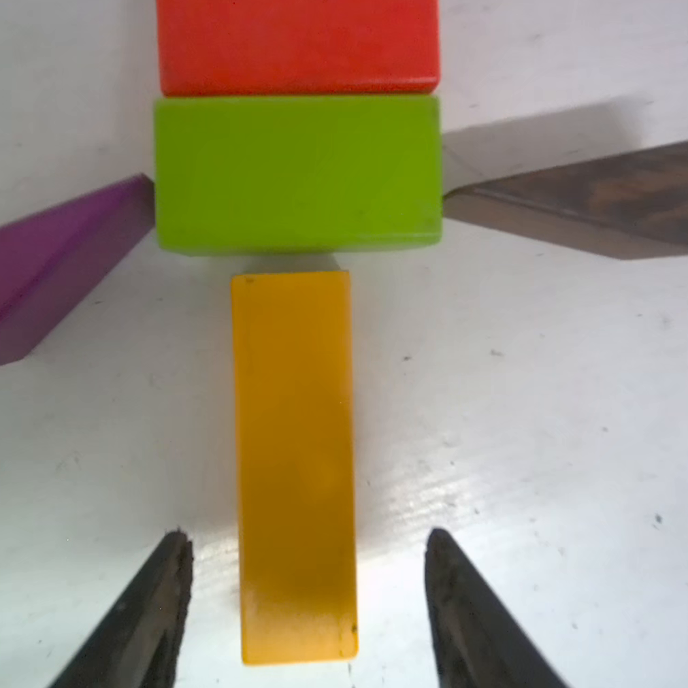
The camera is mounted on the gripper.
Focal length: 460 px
| TCP aim correction toward the purple wedge @ (x=10, y=287) | left by 6.2 centimeters, up by 4.6 centimeters |
| claw alignment to the green block @ (x=297, y=173) | left by 0.3 centimeters, up by 6.6 centimeters |
| closest to claw, the brown wedge @ (x=618, y=201) or the yellow bar | the yellow bar |
| shift to point the fingers at the red block @ (x=297, y=17) | left by 0.3 centimeters, up by 9.3 centimeters |
